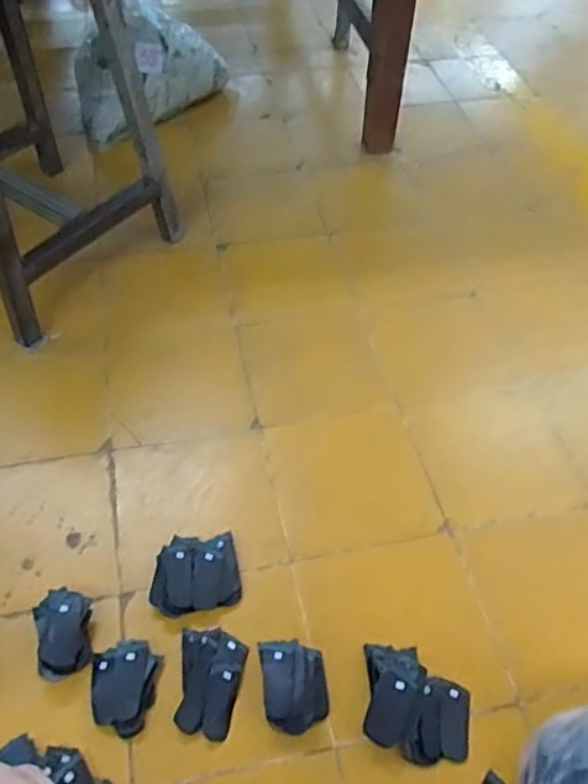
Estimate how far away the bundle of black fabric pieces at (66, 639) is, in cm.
75.4
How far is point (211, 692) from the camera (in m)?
0.71
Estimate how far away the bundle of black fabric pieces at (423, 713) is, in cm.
72.1
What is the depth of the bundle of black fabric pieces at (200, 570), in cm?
81.2
